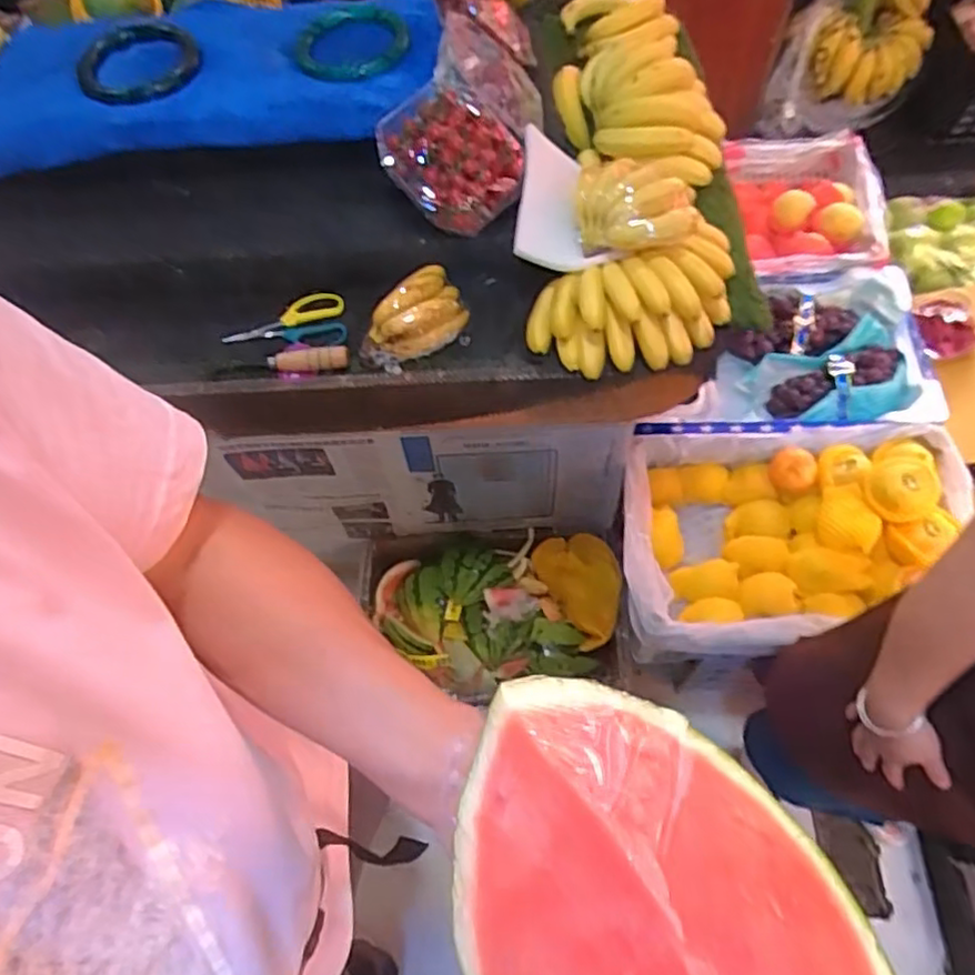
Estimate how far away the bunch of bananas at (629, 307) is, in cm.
76.9
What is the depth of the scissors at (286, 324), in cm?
86.5
